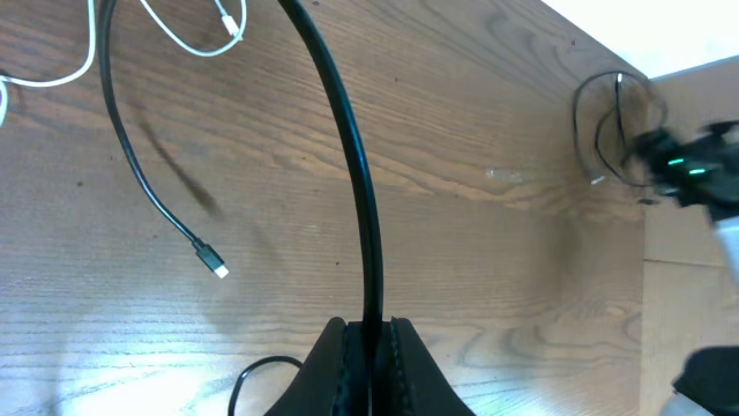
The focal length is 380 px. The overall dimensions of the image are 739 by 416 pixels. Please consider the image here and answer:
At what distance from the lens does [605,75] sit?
73.8 cm

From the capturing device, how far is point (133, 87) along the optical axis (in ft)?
0.967

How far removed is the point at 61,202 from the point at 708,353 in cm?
61.2

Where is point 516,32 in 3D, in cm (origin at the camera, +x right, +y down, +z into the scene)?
(22.4, -27.1, 57.8)

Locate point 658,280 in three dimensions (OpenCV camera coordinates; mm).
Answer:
(619, 156, 802)

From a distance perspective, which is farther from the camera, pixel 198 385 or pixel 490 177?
pixel 490 177

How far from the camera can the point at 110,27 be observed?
0.941ft

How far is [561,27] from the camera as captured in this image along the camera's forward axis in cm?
65.1

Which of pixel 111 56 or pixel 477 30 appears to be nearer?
pixel 111 56

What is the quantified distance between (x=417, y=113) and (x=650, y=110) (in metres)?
0.707

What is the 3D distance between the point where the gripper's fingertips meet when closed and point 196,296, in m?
0.272

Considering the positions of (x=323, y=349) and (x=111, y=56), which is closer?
(x=323, y=349)

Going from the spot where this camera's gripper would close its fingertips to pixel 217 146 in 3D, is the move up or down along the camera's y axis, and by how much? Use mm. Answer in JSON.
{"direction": "up", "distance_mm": 88}

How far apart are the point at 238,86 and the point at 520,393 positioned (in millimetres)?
573

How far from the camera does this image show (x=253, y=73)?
349mm

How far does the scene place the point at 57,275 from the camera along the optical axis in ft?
0.876

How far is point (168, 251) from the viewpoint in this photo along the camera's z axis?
1.008 feet

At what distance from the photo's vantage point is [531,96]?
1.957ft

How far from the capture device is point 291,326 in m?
0.366

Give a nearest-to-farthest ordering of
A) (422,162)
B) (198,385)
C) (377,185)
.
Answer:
(198,385) → (377,185) → (422,162)

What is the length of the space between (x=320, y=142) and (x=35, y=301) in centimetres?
25.9

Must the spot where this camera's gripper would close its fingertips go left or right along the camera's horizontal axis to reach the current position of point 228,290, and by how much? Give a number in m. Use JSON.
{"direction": "left", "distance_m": 0.128}

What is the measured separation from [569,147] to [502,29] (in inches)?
9.58

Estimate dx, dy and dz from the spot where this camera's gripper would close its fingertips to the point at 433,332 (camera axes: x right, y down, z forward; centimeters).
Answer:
(7.8, 12.2, 37.5)

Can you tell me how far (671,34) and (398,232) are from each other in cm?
68.2

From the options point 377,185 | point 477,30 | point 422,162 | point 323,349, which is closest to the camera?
point 323,349

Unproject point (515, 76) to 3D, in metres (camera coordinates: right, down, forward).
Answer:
(0.220, -0.202, 0.574)
